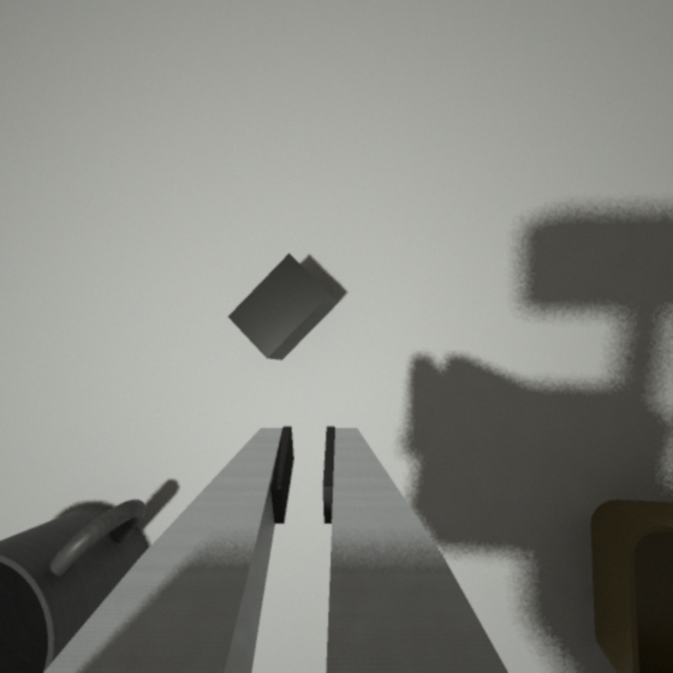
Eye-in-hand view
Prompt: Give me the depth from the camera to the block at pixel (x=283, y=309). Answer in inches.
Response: 9.9 inches.

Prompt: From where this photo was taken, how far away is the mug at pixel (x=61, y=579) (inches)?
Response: 8.7 inches.

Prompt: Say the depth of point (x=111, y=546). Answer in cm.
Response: 26.0 centimetres.

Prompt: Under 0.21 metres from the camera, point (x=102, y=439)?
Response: No.

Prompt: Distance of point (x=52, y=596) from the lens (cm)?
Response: 21.2 centimetres.

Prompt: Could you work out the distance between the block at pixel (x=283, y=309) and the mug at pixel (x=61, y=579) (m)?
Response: 0.177 metres.

